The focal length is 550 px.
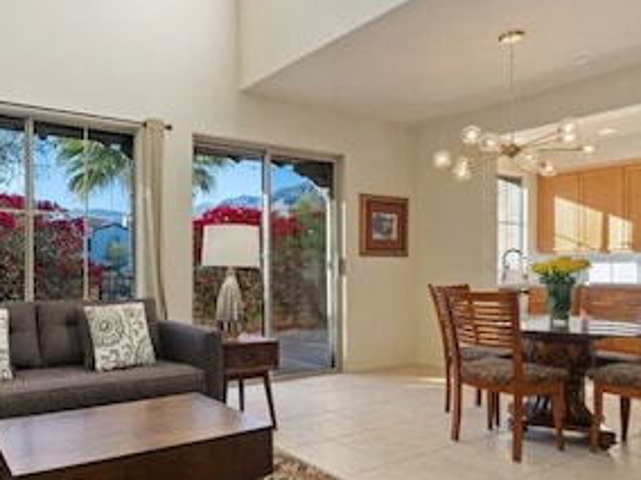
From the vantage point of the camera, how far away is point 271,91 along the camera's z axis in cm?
498

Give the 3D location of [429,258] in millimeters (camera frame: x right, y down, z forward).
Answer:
(1041, 210, 6401)

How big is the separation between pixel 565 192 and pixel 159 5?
17.9 ft

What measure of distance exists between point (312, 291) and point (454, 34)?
102 inches

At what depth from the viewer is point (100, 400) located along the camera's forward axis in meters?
2.75

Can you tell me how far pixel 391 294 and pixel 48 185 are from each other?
3.79 metres

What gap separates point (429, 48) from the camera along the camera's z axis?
434cm

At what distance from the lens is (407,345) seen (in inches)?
249

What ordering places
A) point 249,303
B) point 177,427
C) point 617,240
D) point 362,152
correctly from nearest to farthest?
point 177,427 < point 249,303 < point 362,152 < point 617,240

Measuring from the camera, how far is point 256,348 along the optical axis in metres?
3.73

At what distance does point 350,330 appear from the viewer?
573 cm

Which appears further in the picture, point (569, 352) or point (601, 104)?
point (601, 104)

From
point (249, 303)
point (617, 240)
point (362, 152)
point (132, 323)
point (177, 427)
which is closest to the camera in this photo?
point (177, 427)

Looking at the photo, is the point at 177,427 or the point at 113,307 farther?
the point at 113,307

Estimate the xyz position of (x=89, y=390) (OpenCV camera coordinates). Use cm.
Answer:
(-124, 82, 270)

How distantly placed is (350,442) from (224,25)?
3520 millimetres

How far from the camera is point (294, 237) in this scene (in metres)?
5.45

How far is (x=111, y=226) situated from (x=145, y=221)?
11.1 inches

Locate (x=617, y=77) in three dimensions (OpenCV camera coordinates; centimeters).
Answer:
(218, -126, 517)

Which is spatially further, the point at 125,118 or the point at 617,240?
the point at 617,240

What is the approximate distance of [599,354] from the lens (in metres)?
4.10

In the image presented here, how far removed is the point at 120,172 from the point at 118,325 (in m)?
1.44

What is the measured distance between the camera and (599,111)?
522 cm
